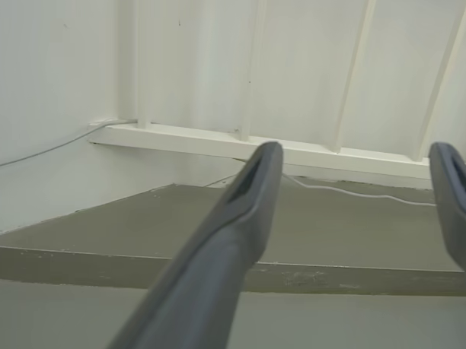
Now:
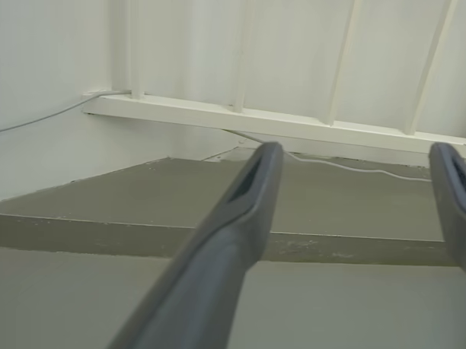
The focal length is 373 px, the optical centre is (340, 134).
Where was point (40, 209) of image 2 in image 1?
[44, 241]
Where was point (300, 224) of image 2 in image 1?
[307, 255]
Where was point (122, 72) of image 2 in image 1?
[129, 101]
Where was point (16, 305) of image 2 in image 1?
[18, 341]
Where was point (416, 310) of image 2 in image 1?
[426, 345]
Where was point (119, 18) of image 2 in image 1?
[126, 48]
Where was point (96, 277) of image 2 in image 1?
[99, 312]
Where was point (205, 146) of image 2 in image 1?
[211, 172]
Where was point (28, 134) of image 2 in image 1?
[33, 166]
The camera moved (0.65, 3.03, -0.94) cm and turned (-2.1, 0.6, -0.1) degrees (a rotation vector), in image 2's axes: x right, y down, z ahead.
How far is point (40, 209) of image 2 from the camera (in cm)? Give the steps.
In image 1: (44, 241)
Lens distortion: too large to triangulate
Estimated depth ≈ 64.6 cm
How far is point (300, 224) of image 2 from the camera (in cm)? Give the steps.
In image 1: (307, 255)
Lens distortion: small
Without the rotation = (307, 255) rotated by (2.1, -0.6, 0.1) degrees = (303, 240)
Disparity in y = 240 - 224 = 16 px
Pixels from centre = 240 - 134 = 106 px
Depth = (focal length · move down - pixels from centre · move ahead) / disparity = (373 · 3.03 - 106 · (-0.94)) / 16 = (1130.19 - (-99.64)) / 16 = 1229.83 / 16 = 76.9 cm
